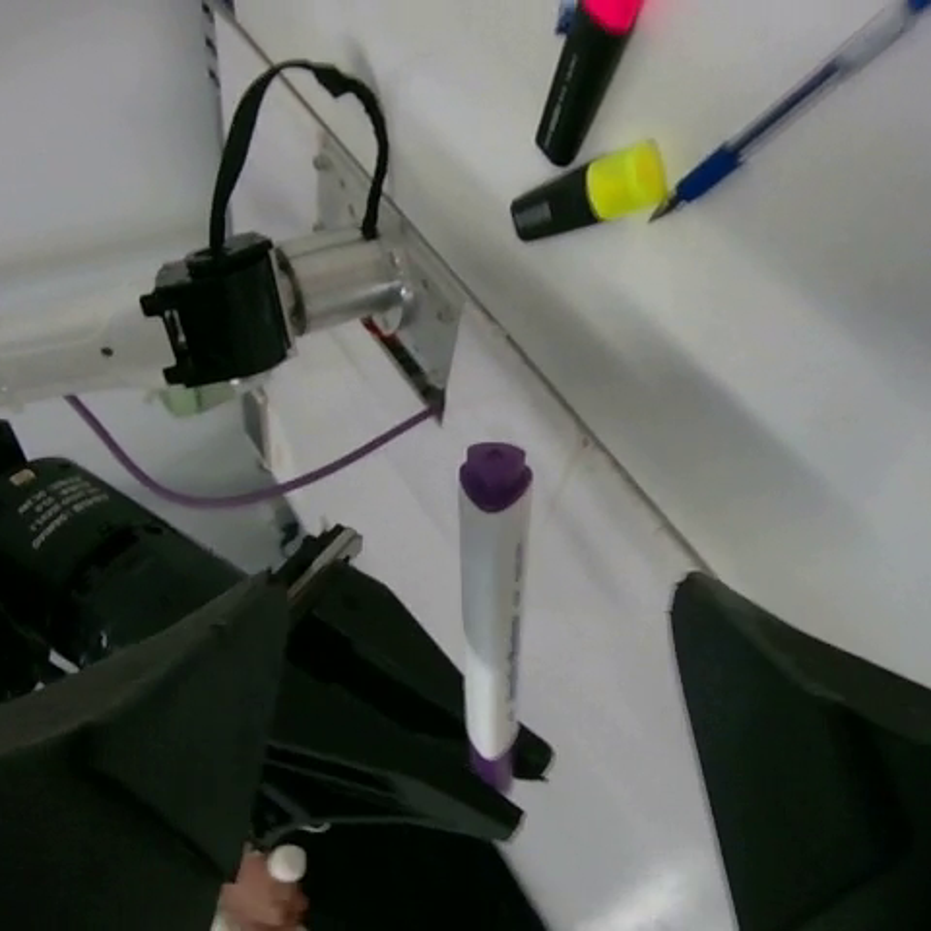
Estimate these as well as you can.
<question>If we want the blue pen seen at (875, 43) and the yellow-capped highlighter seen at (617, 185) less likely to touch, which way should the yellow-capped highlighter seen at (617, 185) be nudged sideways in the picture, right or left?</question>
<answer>Left.</answer>
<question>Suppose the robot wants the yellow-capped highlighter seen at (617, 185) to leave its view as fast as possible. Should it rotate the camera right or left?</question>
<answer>Left.</answer>
